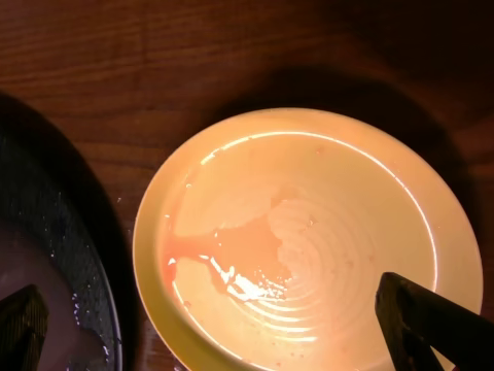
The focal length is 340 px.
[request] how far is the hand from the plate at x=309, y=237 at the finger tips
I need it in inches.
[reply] About 4.7 inches straight-line.
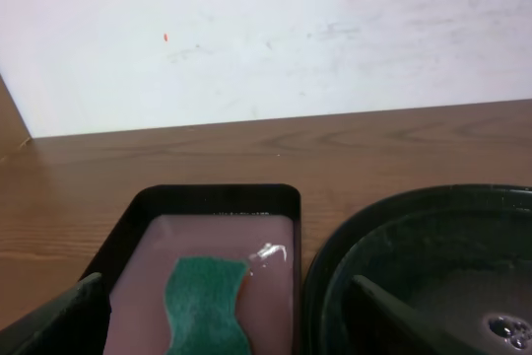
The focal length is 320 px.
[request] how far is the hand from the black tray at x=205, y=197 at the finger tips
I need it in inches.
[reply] About 11.2 inches straight-line.
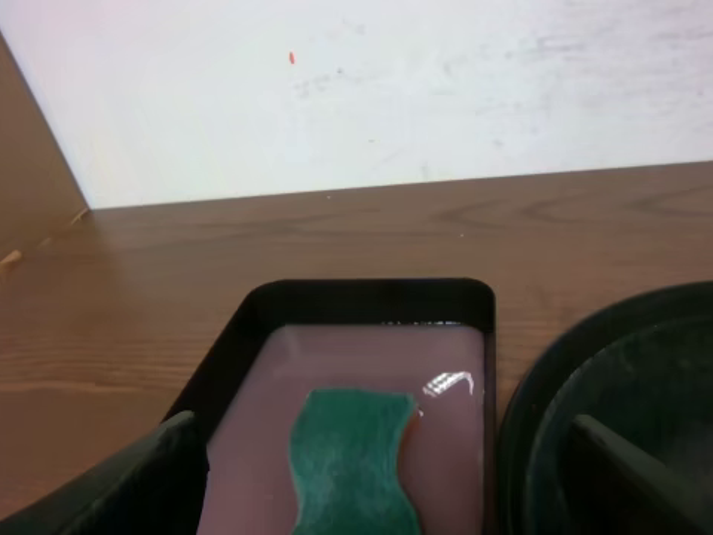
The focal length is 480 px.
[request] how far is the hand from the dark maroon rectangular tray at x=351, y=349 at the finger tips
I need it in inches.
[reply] About 10.7 inches straight-line.
